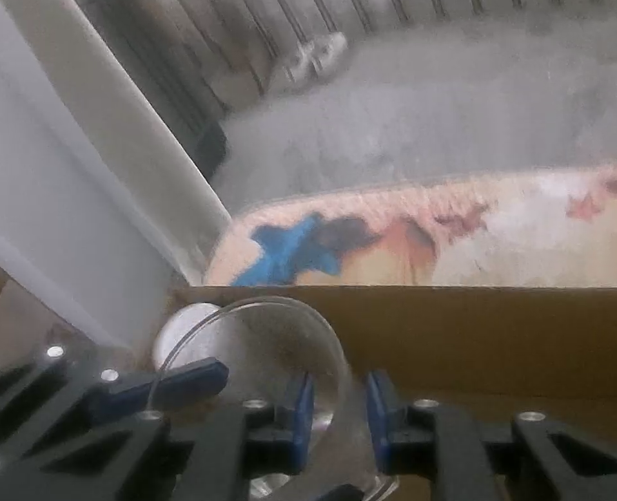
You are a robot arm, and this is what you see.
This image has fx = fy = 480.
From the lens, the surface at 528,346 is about 8.8 inches away.
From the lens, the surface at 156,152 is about 43.5 inches away.
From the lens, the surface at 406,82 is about 57.4 inches away.
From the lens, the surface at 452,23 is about 62.6 inches away.
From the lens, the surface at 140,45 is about 51.8 inches away.
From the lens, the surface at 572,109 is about 41.8 inches away.
